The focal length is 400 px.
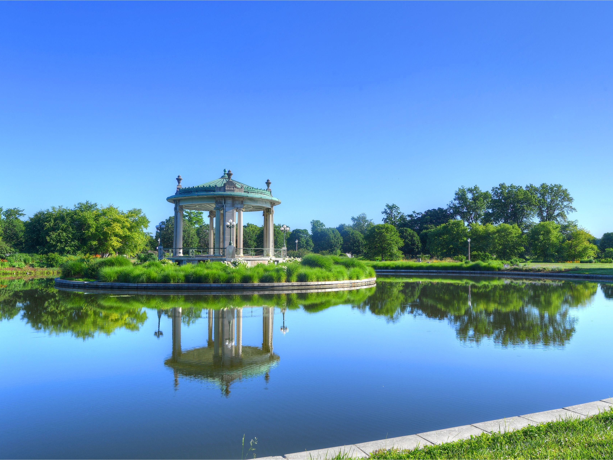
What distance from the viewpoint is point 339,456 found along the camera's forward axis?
3.43m

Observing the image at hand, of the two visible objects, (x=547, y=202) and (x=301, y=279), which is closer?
(x=301, y=279)

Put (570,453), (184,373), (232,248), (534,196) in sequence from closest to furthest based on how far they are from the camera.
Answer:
(570,453) < (184,373) < (232,248) < (534,196)

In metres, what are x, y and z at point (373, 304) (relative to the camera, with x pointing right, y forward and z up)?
(2.56, 15.22, -2.86)

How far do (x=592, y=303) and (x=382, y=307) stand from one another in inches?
335

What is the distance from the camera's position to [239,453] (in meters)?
3.86

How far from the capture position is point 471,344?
27.2 ft

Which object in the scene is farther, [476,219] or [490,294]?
[476,219]

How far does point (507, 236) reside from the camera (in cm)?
4539

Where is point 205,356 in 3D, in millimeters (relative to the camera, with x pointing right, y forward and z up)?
(-1838, 7364, -2315)

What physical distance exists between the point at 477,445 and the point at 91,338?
827 cm

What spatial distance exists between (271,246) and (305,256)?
6.13 meters

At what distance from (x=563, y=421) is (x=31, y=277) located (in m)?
37.2

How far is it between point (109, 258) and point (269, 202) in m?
11.6

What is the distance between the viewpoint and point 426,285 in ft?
81.4

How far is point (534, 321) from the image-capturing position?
36.2 ft

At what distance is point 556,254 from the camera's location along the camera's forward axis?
49.5m

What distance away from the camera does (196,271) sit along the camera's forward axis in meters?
20.0

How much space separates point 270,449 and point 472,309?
37.4 ft

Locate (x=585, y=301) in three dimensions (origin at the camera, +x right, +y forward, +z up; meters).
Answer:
(11.33, 15.93, -2.91)

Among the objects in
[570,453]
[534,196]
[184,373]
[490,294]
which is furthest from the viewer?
[534,196]

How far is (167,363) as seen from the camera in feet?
22.8

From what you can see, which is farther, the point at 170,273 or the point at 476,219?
the point at 476,219
